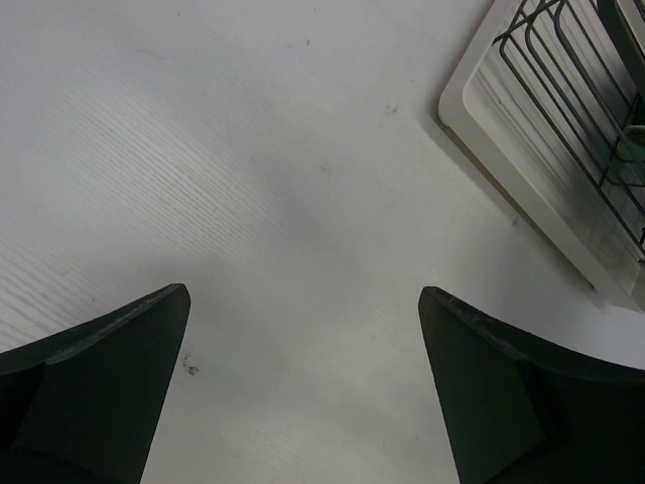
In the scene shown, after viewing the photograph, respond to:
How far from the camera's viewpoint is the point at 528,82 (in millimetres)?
386

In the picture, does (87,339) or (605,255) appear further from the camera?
(605,255)

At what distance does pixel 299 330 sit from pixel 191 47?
223 mm

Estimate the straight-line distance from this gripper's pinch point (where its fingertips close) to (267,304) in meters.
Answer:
0.158

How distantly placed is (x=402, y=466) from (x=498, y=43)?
0.406 meters

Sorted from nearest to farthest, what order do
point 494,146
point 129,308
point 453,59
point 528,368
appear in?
point 528,368, point 129,308, point 494,146, point 453,59

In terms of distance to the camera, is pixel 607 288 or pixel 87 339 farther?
pixel 607 288

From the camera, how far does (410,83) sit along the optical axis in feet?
1.158

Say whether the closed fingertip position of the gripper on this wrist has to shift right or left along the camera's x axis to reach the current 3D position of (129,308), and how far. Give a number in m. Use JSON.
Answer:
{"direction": "left", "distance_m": 0.048}

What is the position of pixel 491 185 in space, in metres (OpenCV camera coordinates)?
(0.178, -0.065, 0.403)

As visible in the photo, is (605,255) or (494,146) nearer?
(494,146)

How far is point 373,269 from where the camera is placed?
347 millimetres

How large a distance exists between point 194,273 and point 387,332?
18.0 centimetres

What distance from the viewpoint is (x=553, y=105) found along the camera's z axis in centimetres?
40.5

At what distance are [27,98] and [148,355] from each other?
215 millimetres

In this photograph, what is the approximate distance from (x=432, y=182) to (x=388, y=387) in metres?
0.195

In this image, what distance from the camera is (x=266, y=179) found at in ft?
0.988

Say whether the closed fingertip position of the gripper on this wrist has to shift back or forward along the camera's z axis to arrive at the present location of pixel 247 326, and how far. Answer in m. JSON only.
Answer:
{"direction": "forward", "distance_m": 0.146}

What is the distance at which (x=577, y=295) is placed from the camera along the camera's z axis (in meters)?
0.477

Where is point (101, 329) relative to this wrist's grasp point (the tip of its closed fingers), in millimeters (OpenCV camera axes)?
(-47, 2, -56)

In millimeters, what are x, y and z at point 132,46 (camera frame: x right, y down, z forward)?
(-123, -133, 258)

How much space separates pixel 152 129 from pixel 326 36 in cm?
15.7

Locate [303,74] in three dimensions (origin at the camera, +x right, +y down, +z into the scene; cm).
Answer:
(-1.2, -13.7, 31.0)

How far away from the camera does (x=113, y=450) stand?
92 mm

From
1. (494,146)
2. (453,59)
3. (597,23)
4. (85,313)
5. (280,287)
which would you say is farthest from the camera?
(597,23)

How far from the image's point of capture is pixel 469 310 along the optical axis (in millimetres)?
117

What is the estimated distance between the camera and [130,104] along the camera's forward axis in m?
0.259
